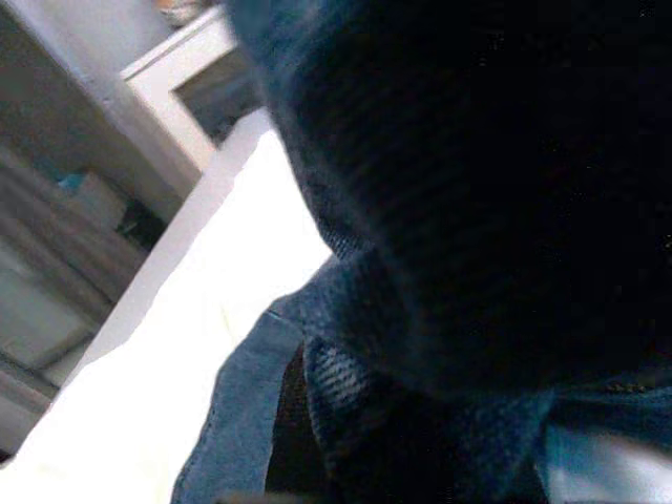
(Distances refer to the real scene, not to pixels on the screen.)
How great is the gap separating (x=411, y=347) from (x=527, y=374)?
0.017 meters

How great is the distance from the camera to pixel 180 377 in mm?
314

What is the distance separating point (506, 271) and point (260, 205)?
1.442 ft

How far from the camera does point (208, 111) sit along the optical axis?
960 mm

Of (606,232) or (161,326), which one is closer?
(606,232)

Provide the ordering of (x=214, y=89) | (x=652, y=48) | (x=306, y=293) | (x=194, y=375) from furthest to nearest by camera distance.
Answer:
(x=214, y=89)
(x=194, y=375)
(x=306, y=293)
(x=652, y=48)

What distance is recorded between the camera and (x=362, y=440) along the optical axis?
0.066 m

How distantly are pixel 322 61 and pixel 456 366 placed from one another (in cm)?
4.7

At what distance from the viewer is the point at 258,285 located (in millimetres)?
361

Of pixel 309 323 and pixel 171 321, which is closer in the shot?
pixel 309 323

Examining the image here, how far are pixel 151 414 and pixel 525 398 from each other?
29.3 cm

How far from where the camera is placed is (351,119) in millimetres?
60

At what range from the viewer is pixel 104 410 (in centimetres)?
32.2

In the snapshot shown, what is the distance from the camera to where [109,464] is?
0.273 meters

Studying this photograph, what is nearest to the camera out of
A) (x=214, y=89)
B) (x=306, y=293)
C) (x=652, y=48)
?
(x=652, y=48)

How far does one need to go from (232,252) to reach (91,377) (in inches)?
6.51

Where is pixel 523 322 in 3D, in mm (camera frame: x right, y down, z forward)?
(26, 10, 59)

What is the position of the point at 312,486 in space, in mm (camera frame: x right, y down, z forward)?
(-4, 36, 64)

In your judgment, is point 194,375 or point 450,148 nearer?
point 450,148

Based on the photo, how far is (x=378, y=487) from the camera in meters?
0.064

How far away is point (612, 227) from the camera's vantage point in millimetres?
60

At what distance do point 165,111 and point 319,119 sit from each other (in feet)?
3.191

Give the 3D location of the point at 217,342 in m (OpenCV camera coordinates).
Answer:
(-0.093, 0.070, 0.325)
